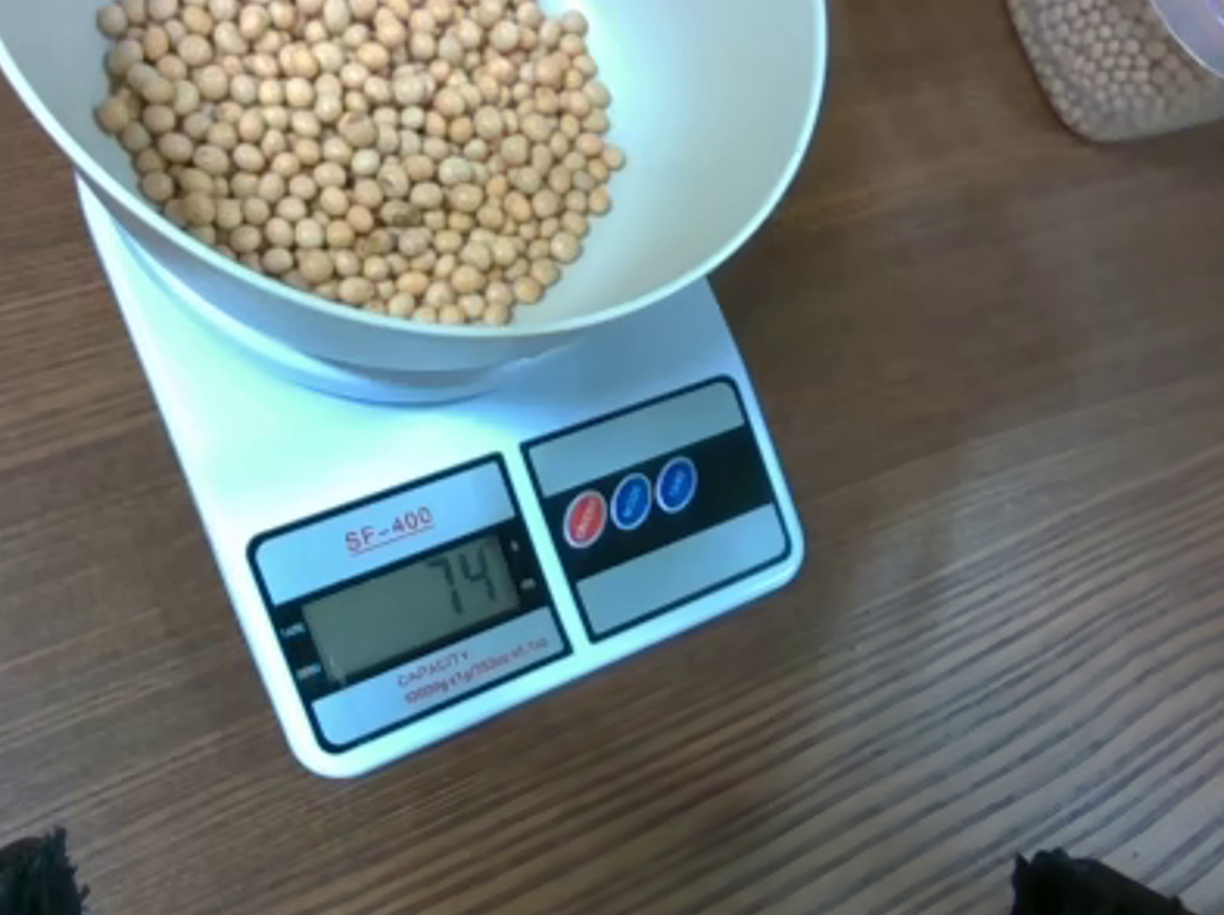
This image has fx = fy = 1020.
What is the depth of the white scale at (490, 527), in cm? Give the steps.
Real span ≈ 15.0 cm
Edge pixels: (190, 491), (711, 293)
Span in pixels = √((711 - 190)² + (491 - 293)²) = 557 px
Depth = focal length · real span / span in pixels = 1020 · 15.0 / 557 = 27.5 cm
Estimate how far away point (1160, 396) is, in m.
0.36
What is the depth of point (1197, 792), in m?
0.34
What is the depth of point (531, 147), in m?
0.25
